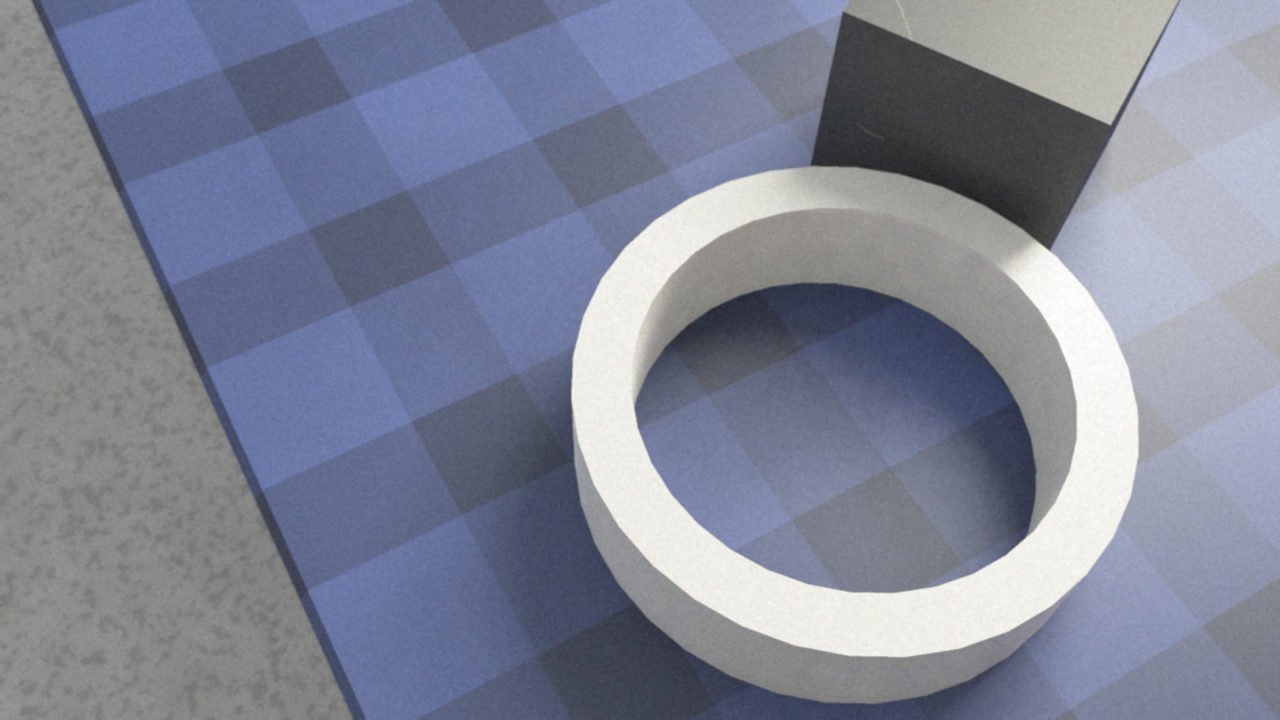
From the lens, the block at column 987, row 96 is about 22cm away.
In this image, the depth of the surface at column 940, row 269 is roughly 24cm.
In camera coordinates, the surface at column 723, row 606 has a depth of 19cm.
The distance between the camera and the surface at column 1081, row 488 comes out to 20cm.
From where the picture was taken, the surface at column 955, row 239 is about 23cm away.
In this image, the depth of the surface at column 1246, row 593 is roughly 22cm.
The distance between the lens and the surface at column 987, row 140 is 23cm.
